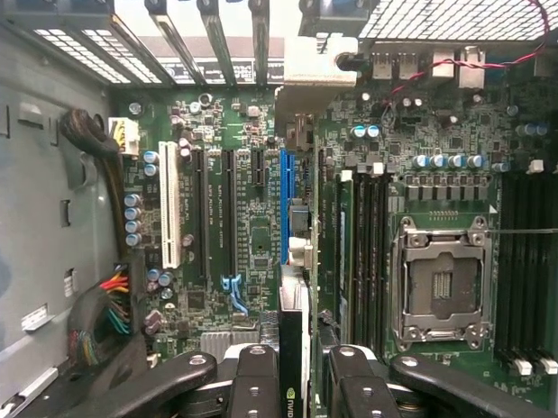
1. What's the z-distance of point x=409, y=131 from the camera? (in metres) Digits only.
0.255
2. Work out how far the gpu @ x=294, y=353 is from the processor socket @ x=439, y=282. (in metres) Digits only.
0.179
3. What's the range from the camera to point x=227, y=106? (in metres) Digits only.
0.250
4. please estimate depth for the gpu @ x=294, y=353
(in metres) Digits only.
0.123
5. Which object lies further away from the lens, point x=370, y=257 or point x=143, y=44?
point x=370, y=257
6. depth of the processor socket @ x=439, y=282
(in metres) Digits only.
0.262
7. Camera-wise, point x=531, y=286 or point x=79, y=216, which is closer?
point x=79, y=216
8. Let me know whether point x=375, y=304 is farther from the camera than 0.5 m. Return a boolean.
false
